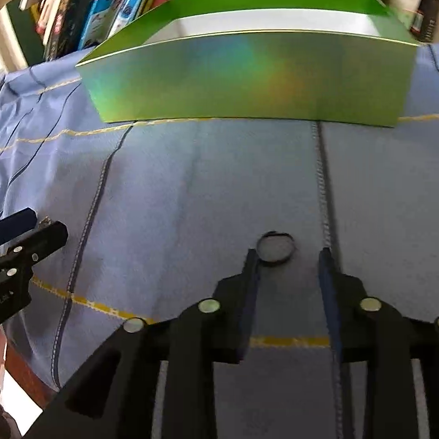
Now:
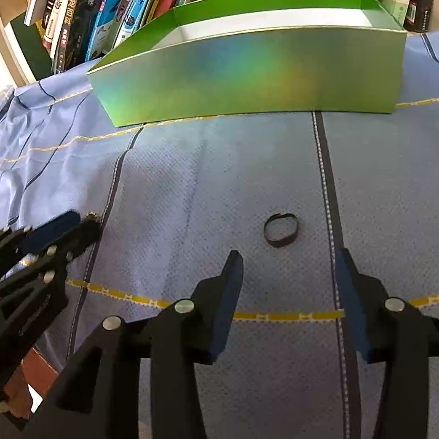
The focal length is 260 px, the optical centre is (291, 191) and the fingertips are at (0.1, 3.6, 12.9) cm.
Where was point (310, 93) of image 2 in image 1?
[312, 101]
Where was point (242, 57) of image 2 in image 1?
[242, 58]
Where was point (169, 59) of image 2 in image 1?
[164, 55]
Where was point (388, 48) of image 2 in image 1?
[394, 59]
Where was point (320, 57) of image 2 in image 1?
[324, 63]
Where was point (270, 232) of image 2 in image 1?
[264, 251]
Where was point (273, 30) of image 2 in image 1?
[275, 32]
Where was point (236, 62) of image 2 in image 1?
[235, 63]
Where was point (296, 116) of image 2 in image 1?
[297, 124]
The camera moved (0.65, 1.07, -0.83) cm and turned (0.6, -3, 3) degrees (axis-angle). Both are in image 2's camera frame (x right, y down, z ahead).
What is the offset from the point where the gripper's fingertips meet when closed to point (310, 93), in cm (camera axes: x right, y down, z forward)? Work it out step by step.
In image 1: (312, 101)
Lens distortion: small
Corrected for the turn = (312, 101) rotated by (-0.6, 3, -3) degrees = (321, 102)
Parallax in x = 321 - 310 = 11 px
Pixels from centre = 321 - 291 = 30 px
Depth = (focal length * move right - pixels from centre * move ahead) / parallax = (260 * 0.65 - 30 * (-0.83)) / 11 = (169 - (-24.9)) / 11 = 193.9 / 11 = 17.6 cm
Right of the camera: about 1.4 cm
Down from the camera: about -6.9 cm
From the fingertips = (right, down, depth) - fingertips = (1.4, -6.9, 17.6) - (0.1, 3.6, 12.9) = (1.3, -10.5, 4.7) cm
Would the fingertips close on that exact spot? no
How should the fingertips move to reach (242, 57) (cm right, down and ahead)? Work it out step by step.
In image 1: (242, 58)
Lens distortion: too large to triangulate
Depth: about 16.3 cm
Right of the camera: about -3.4 cm
Down from the camera: about -9.4 cm
From the fingertips = (right, down, depth) - fingertips = (-3.4, -9.4, 16.3) - (0.1, 3.6, 12.9) = (-3.5, -13.0, 3.4) cm
Would the fingertips close on that exact spot? no
